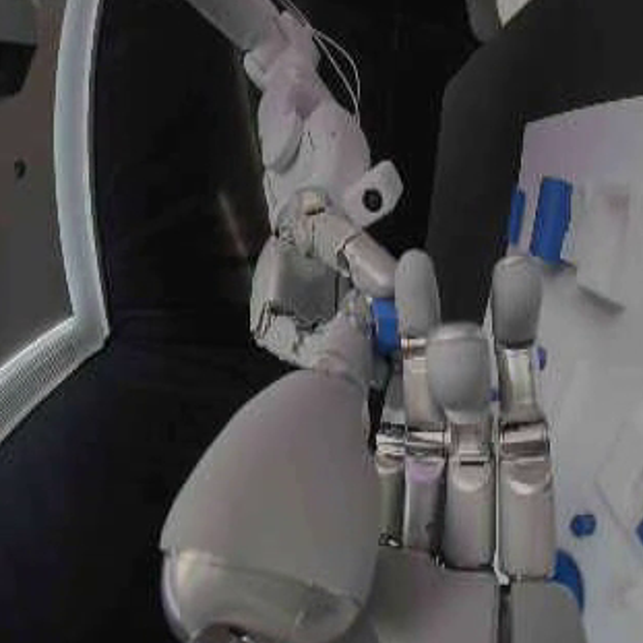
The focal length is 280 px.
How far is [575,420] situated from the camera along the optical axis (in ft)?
0.515

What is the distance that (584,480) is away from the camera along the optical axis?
0.135 metres

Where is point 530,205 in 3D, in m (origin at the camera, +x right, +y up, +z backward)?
(0.214, 0.108, -0.240)

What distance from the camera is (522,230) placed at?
25.4 cm

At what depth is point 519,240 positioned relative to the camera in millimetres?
259

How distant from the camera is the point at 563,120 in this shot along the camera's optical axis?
180mm

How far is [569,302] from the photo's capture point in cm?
18.2

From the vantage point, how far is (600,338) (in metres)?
0.143

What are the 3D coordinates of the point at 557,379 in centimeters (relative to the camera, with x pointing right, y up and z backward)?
(20.1, -3.2, -18.5)

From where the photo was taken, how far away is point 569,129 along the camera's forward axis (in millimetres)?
173

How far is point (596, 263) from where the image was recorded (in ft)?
0.448

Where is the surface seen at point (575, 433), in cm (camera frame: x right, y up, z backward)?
(19.9, -6.2, -15.4)

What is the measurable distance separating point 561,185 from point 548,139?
79 millimetres
